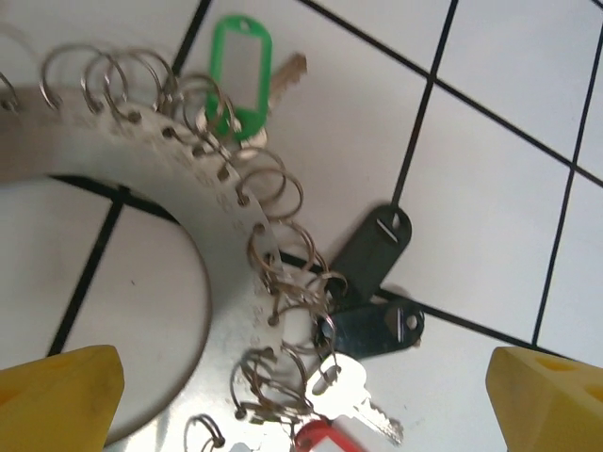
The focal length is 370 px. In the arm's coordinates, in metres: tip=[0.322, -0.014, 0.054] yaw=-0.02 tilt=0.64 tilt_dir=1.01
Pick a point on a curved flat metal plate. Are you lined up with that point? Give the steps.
Curved flat metal plate: pixel (122, 151)
Where the gripper would land if lowered straight down: (257, 329)
Gap right in the image ≈ -0.048 m
Gap up in the image ≈ 0.062 m
Image right, in the arm's axes = (cos(yaw), sin(yaw)) = (cos(-0.02), sin(-0.02)) = (1.000, -0.020)
Image up, in the arm's axes = (-sin(yaw), cos(yaw)) = (0.020, 1.000)
Move = gap right * image right + gap up * image up = -0.048 * (1.000, -0.020) + 0.062 * (0.020, 1.000) = (-0.047, 0.063) m
Target = tip + move = (0.322, -0.014) + (-0.047, 0.063) = (0.275, 0.049) m
Length of the move = sqrt((-0.047)^2 + 0.063^2) = 0.079 m
Lined up (within 0.02 m)? 0.079 >= 0.02, so no
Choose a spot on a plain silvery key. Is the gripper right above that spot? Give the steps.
Plain silvery key: pixel (348, 391)
Where the gripper would land if lowered straight down: (257, 329)
Gap right in the image ≈ 0.038 m
Gap up in the image ≈ -0.027 m
Image right, in the arm's axes = (cos(yaw), sin(yaw)) = (cos(-0.02), sin(-0.02)) = (1.000, -0.020)
Image up, in the arm's axes = (-sin(yaw), cos(yaw)) = (0.020, 1.000)
Move = gap right * image right + gap up * image up = 0.038 * (1.000, -0.020) + (-0.027) * (0.020, 1.000) = (0.037, -0.028) m
Target = tip + move = (0.322, -0.014) + (0.037, -0.028) = (0.359, -0.042) m
Length of the move = sqrt(0.037^2 + (-0.028)^2) = 0.046 m
Lined up (within 0.02 m)? 0.046 >= 0.02, so no
